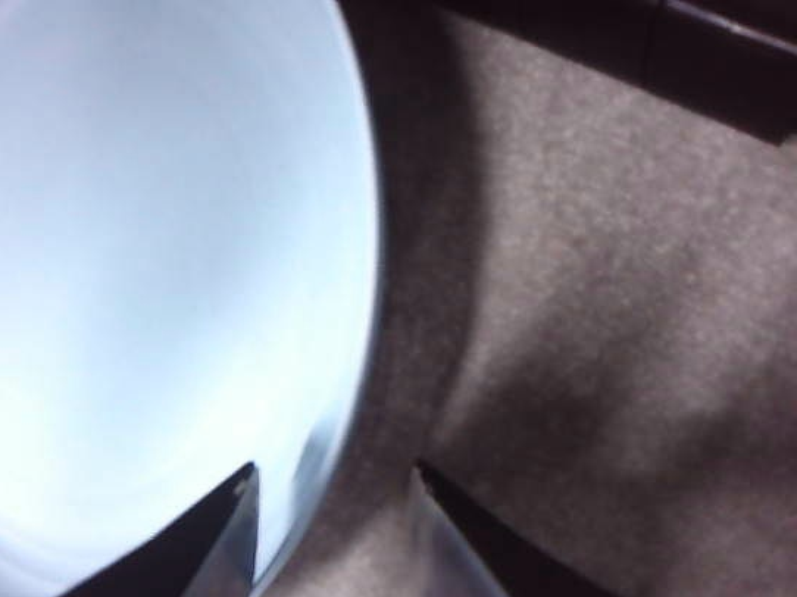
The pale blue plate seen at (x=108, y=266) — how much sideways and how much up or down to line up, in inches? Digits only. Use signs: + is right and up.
-2.2, 1.3
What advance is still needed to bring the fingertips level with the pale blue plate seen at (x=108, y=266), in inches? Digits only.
1.7
